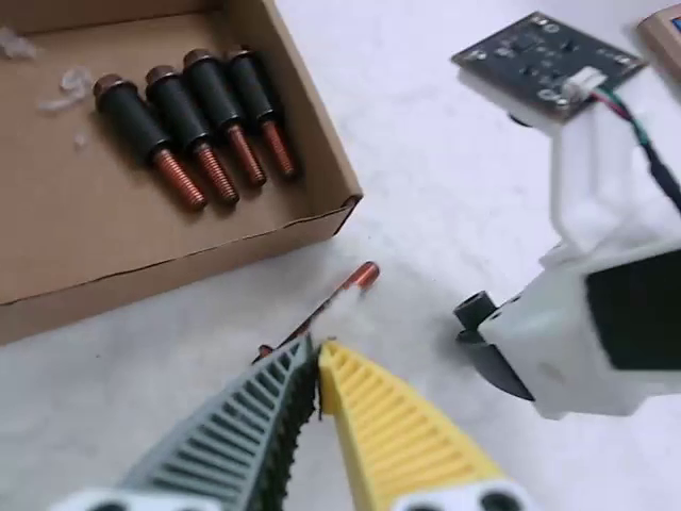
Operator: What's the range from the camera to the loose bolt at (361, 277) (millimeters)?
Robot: ~238 millimetres
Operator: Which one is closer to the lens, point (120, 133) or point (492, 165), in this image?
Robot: point (120, 133)
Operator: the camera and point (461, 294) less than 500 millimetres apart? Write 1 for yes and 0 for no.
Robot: 1
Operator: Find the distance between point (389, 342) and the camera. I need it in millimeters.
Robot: ~239 millimetres
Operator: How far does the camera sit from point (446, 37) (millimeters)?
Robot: ~336 millimetres
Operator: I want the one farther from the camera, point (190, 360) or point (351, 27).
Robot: point (351, 27)
